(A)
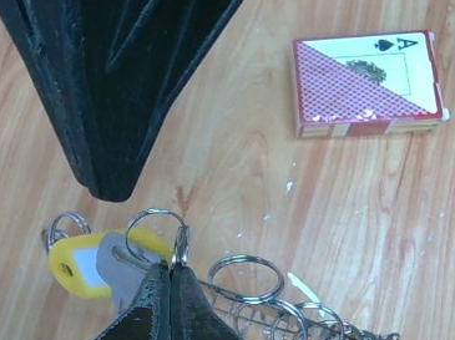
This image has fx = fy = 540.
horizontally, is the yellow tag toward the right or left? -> Left
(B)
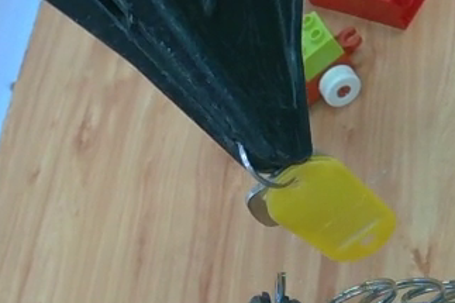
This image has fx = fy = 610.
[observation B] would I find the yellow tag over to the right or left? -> Right
